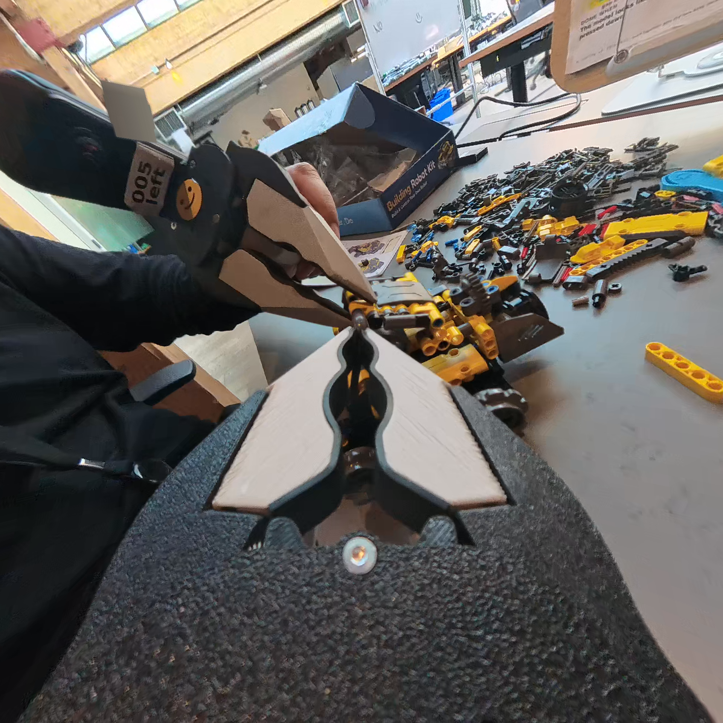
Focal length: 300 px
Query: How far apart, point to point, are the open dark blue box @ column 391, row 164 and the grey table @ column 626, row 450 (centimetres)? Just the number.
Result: 55.5
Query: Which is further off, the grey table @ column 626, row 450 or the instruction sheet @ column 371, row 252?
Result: instruction sheet
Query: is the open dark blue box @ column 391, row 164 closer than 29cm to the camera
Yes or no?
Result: no
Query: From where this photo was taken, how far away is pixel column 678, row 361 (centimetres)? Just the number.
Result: 15.8
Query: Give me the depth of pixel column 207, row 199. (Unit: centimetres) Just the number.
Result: 19.1
